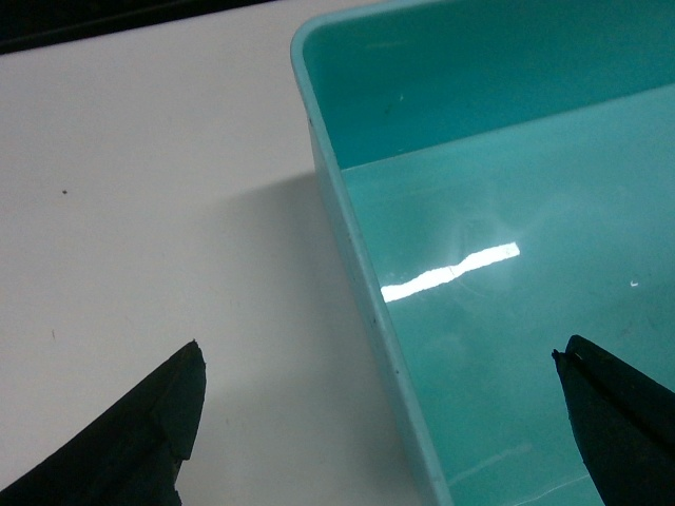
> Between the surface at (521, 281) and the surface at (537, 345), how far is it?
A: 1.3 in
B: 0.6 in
A: 1.3 in
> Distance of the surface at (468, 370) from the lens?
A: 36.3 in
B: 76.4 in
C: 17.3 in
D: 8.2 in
D: 8.2 in
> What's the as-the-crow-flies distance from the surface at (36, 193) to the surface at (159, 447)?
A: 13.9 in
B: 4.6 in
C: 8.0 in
C: 8.0 in
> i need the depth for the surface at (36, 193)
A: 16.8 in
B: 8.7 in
B: 8.7 in
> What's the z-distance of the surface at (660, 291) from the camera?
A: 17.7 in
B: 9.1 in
B: 9.1 in
